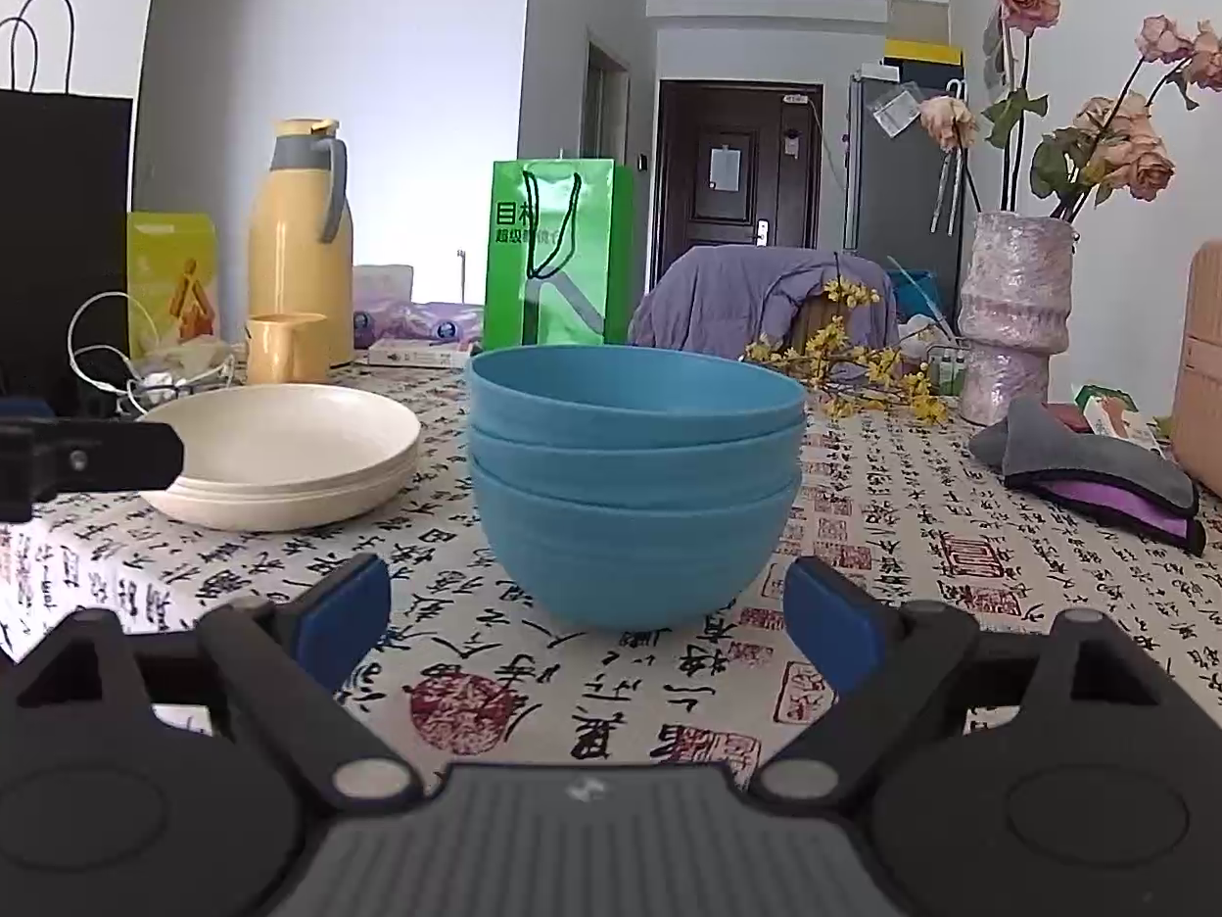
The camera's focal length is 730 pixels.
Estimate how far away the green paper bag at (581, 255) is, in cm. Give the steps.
True size ≈ 18.5 cm
Opposite edges: (487, 252), (632, 257)
Size in the image = √((632 - 487)² + (257 - 252)²) = 145 px
Distance from the camera = focal length × true size / size in the image = 730 × 18.5 / 145 = 93.1 cm
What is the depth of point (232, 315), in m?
3.764
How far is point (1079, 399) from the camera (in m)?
0.607
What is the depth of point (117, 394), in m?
0.553
